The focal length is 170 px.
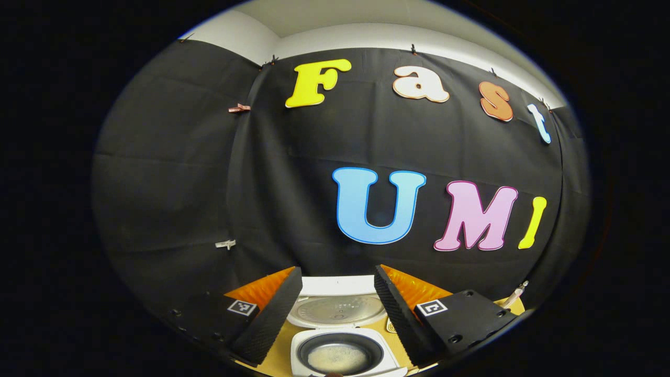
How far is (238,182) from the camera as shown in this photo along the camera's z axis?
665mm

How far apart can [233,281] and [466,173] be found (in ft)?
3.913

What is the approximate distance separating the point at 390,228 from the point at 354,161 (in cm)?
29.9

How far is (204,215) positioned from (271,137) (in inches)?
19.04

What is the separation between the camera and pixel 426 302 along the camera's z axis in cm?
6.7

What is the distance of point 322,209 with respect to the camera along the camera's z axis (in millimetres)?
622

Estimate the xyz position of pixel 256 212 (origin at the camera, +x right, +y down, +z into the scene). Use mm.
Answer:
(-351, 100, 673)

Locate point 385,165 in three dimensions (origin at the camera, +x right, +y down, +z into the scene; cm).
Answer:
(17.2, -10.5, 55.6)

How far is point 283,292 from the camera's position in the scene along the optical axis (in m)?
0.094

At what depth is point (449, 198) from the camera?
491 mm

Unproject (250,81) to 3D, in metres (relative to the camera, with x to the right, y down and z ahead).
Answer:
(-0.463, -0.678, 0.626)

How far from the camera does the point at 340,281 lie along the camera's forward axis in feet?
0.773

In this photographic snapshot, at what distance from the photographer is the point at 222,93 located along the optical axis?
20.29 inches

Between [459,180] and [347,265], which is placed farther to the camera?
[347,265]

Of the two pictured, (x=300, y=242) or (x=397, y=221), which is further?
(x=300, y=242)

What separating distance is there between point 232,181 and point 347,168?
0.521m

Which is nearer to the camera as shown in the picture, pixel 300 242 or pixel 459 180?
pixel 459 180

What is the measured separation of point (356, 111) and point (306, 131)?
0.215 metres

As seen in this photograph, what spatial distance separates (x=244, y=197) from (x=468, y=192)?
2.974 ft

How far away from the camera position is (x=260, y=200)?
669 mm

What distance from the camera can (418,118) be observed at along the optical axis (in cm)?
51.0
